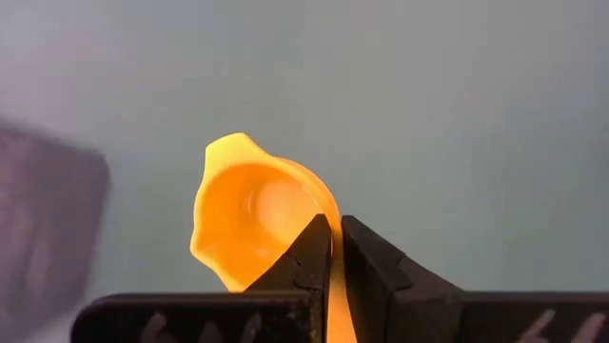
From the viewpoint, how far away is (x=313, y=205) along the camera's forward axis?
0.11 meters

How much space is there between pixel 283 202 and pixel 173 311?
8.4 centimetres

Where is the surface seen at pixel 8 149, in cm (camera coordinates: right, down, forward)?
(-20.7, -1.8, 21.1)

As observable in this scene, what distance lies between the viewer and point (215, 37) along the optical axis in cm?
21.7

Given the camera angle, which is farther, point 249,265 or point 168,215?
point 168,215

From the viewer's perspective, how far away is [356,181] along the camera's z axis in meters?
0.22

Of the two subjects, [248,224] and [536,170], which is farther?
[536,170]

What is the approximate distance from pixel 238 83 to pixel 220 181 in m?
0.12

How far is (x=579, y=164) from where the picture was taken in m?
0.22

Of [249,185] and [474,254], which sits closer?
[249,185]

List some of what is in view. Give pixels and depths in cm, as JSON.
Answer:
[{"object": "small yellow plastic measuring cup", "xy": [254, 221], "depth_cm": 12.4}]

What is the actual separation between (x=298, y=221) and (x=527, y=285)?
0.642 ft

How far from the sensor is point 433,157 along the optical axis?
0.713 ft

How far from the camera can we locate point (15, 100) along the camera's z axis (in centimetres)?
21.3

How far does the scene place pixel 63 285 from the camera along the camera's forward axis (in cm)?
20.8

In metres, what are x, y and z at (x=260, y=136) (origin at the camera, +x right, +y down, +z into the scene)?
(-0.033, -0.026, 0.215)

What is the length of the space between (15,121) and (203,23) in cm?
14.7

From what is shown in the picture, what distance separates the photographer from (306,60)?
8.59 inches
